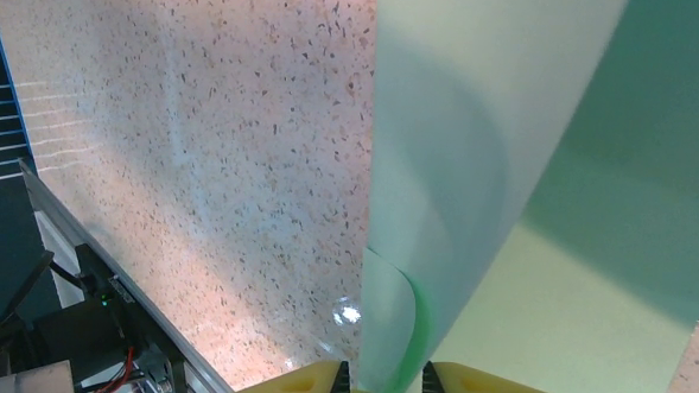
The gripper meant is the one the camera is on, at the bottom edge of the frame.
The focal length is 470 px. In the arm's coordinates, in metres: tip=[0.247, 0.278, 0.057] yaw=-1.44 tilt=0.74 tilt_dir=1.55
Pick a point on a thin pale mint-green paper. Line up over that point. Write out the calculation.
Thin pale mint-green paper: pixel (500, 12)
Going straight down, the gripper lands at: (508, 287)
Offset right in the picture: about -0.007 m
Offset up in the picture: about 0.070 m
Picture right, in the arm's axes = (cos(yaw), sin(yaw)) = (cos(-1.44), sin(-1.44)) = (0.130, -0.991)
Picture up, in the arm's axes = (-sin(yaw), cos(yaw)) = (0.991, 0.130)
Move = offset right * picture right + offset up * picture up = -0.007 * (0.130, -0.991) + 0.070 * (0.991, 0.130) = (0.068, 0.016) m
New position = tip + move = (0.247, 0.278) + (0.068, 0.016) = (0.315, 0.294) m
Length of the move = sqrt(0.068^2 + 0.016^2) = 0.070 m
Lined up before the move (within 0.02 m)? 0.070 >= 0.02, so no
